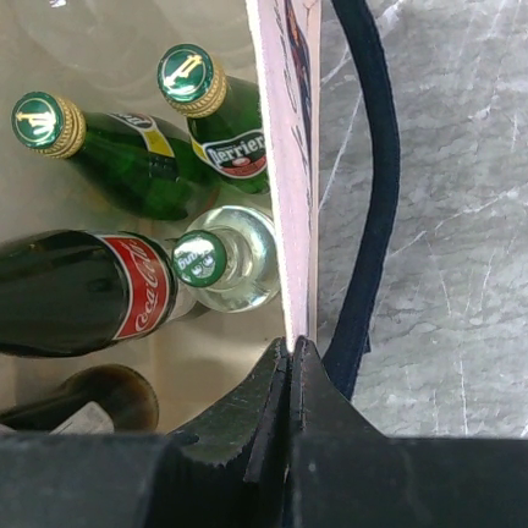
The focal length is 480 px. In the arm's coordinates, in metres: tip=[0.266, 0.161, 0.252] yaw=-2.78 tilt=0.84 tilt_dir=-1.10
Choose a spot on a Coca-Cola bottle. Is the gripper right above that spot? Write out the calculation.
Coca-Cola bottle: pixel (60, 292)
Going straight down, the gripper lands at: (343, 300)
Offset right in the image ≈ -0.103 m
Offset up in the image ≈ 0.016 m
Image right, in the arm's axes = (cos(yaw), sin(yaw)) = (cos(-2.78), sin(-2.78)) = (-0.935, -0.354)
Image up, in the arm's axes = (-sin(yaw), cos(yaw)) = (0.354, -0.935)
Move = offset right · image right + offset up · image up = -0.103 · (-0.935, -0.354) + 0.016 · (0.354, -0.935) = (0.102, 0.022) m
New position = tip + move = (0.266, 0.161) + (0.102, 0.022) = (0.368, 0.183) m
Length of the move = √(0.102² + 0.022²) = 0.104 m
Lined up (within 0.02 m)? 0.104 ≥ 0.02, so no
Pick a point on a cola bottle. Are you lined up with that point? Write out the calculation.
Cola bottle: pixel (109, 397)
Going straight down, the gripper lands at: (343, 300)
Offset right in the image ≈ -0.113 m
Offset up in the image ≈ -0.043 m
Image right, in the arm's axes = (cos(yaw), sin(yaw)) = (cos(-2.78), sin(-2.78)) = (-0.935, -0.354)
Image up, in the arm's axes = (-sin(yaw), cos(yaw)) = (0.354, -0.935)
Move = offset right · image right + offset up · image up = -0.113 · (-0.935, -0.354) + (-0.043) · (0.354, -0.935) = (0.090, 0.080) m
New position = tip + move = (0.266, 0.161) + (0.090, 0.080) = (0.356, 0.241) m
Length of the move = √(0.090² + 0.080²) = 0.120 m
Lined up (within 0.02 m)? 0.120 ≥ 0.02, so no
